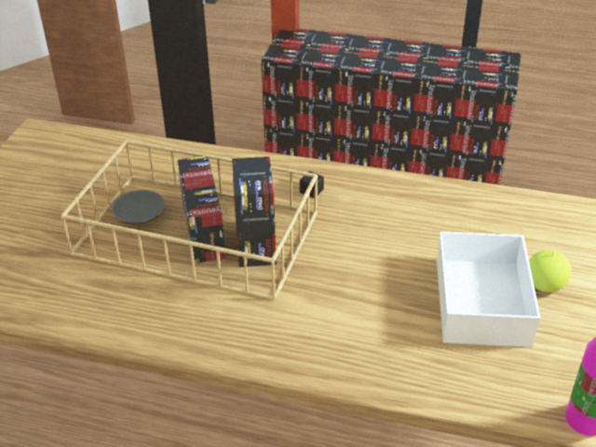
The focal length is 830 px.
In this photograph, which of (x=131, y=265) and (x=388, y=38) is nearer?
(x=131, y=265)

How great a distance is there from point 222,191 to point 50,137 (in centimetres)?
43.5

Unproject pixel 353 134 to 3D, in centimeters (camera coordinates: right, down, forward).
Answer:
(19.2, -30.9, 286.5)

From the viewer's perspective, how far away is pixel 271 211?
4.484ft

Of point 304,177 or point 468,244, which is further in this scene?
point 304,177

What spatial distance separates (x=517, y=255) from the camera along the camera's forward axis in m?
1.42

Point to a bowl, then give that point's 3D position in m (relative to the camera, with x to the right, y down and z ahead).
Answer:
(138, 207), at (-0.303, -0.031, 1.567)

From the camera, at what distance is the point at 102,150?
1.72 metres

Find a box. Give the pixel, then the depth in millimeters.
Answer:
(254, 209), 1360 millimeters

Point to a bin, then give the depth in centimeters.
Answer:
(486, 289), 138.9 centimeters

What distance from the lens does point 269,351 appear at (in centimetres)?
129.1

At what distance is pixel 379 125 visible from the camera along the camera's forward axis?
2814mm

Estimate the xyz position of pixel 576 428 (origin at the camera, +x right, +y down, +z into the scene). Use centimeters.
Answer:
(39.4, 29.0, 116.7)

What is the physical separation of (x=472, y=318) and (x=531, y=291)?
119 mm

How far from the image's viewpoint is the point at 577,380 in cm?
113.3

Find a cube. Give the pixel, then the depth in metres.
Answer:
(305, 182), 1.575 metres

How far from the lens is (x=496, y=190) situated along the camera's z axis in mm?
1603

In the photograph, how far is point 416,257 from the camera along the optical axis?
1456 mm

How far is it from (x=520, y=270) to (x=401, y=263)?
0.657ft

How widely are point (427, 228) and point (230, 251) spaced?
39.4cm

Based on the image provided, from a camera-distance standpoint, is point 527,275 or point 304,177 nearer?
point 527,275
